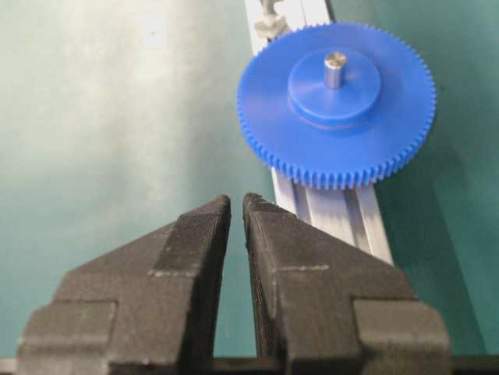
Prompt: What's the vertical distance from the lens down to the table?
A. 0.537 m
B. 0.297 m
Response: B

